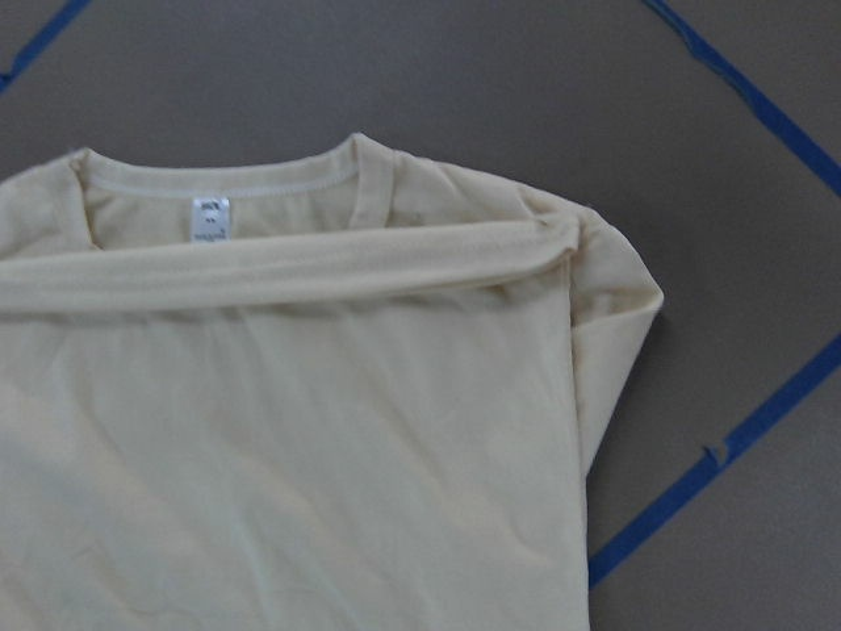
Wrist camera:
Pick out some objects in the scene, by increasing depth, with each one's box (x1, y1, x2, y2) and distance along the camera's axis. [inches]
blue tape strip: [589, 334, 841, 589], 10.7 in
blue tape strip: [644, 0, 841, 195], 11.4 in
cream t-shirt: [0, 131, 664, 631], 11.6 in
blue tape strip: [0, 0, 91, 93], 13.2 in

